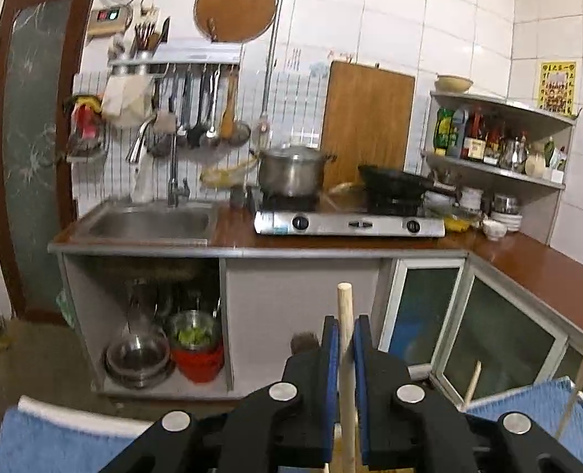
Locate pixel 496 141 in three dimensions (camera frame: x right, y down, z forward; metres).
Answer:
(1.028, -0.500, 1.479)

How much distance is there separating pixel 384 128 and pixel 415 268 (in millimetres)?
737

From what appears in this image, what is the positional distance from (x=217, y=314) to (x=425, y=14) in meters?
1.753

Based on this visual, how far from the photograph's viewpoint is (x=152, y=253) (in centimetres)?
100.4

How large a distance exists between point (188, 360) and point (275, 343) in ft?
1.142

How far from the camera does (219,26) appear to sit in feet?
4.217

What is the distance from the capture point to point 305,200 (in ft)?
4.185

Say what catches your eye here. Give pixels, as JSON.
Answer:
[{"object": "blue towel", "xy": [46, 466]}]

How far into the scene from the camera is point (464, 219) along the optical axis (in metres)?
1.367

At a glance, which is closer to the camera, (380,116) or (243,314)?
(243,314)

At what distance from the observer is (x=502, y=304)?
3.275 feet

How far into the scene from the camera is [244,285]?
1.163 metres

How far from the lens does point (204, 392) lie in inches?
49.45

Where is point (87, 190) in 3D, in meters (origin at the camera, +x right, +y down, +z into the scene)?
(-1.009, -0.222, 1.455)

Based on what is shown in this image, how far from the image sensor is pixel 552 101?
1260mm

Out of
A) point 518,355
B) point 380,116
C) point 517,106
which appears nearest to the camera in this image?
point 518,355

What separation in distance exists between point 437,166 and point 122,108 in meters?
1.521

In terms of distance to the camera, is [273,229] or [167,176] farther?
[167,176]
